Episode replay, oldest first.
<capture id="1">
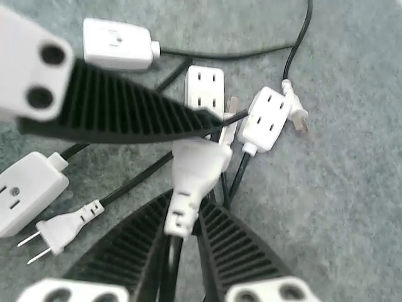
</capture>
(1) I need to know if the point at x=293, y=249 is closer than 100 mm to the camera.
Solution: no
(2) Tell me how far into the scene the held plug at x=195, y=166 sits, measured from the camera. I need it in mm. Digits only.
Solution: 116
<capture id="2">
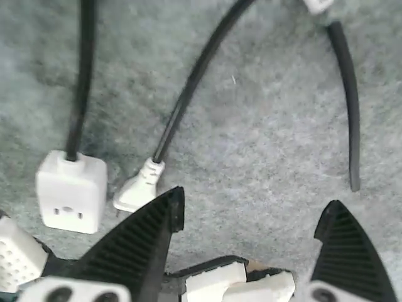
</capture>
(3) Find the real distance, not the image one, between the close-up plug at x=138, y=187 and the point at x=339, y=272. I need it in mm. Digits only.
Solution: 99
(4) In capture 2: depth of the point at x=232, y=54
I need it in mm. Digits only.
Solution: 116
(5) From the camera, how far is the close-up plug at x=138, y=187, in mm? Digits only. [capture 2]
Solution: 148
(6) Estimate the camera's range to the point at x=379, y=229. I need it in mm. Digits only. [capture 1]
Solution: 253
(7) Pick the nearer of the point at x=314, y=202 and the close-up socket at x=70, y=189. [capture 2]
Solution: close-up socket at x=70, y=189
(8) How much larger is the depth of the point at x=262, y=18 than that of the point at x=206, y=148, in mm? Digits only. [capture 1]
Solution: 166
